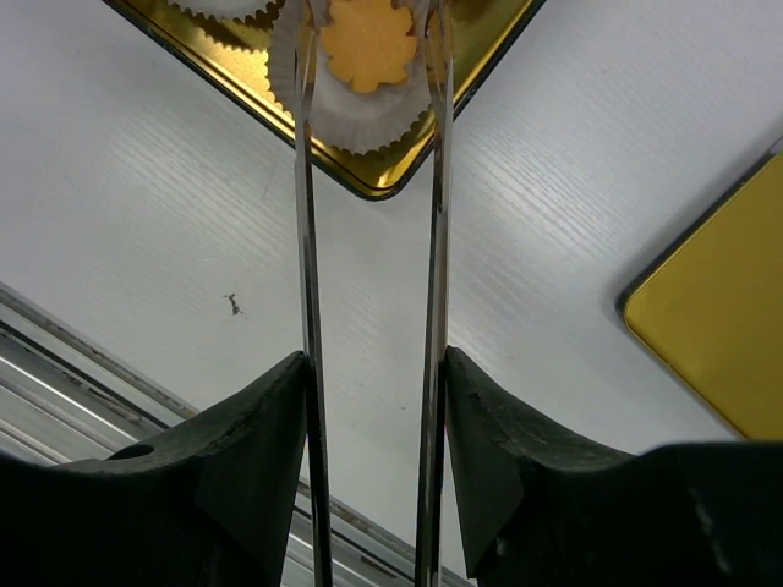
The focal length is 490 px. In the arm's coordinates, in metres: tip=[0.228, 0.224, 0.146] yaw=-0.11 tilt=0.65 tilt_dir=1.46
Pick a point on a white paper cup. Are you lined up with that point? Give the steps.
White paper cup: at (357, 122)
Going straight down, the gripper lands at: (384, 282)
Gap right in the image ≈ -0.010 m
Gap up in the image ≈ 0.081 m
Image right, in the arm's axes = (cos(yaw), sin(yaw)) = (cos(-0.11), sin(-0.11)) = (0.994, -0.110)
Image up, in the arm's axes = (-sin(yaw), cos(yaw)) = (0.110, 0.994)
Move = gap right · image right + gap up · image up = -0.010 · (0.994, -0.110) + 0.081 · (0.110, 0.994) = (-0.001, 0.082) m
New position = tip + move = (0.228, 0.224) + (-0.001, 0.082) = (0.227, 0.306) m
Distance to move = √((-0.001)² + 0.082²) = 0.082 m
Lined up (within 0.02 m)? 0.082 ≥ 0.02, so no
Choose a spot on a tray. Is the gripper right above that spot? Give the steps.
Tray: at (226, 51)
Going straight down, the gripper lands at: (384, 282)
Gap right in the image ≈ -0.073 m
Gap up in the image ≈ 0.116 m
Image right, in the arm's axes = (cos(yaw), sin(yaw)) = (cos(-0.11), sin(-0.11)) = (0.994, -0.110)
Image up, in the arm's axes = (-sin(yaw), cos(yaw)) = (0.110, 0.994)
Move = gap right · image right + gap up · image up = -0.073 · (0.994, -0.110) + 0.116 · (0.110, 0.994) = (-0.060, 0.123) m
New position = tip + move = (0.228, 0.224) + (-0.060, 0.123) = (0.168, 0.347) m
Distance to move = √((-0.060)² + 0.123²) = 0.137 m
Lined up (within 0.02 m)? 0.137 ≥ 0.02, so no
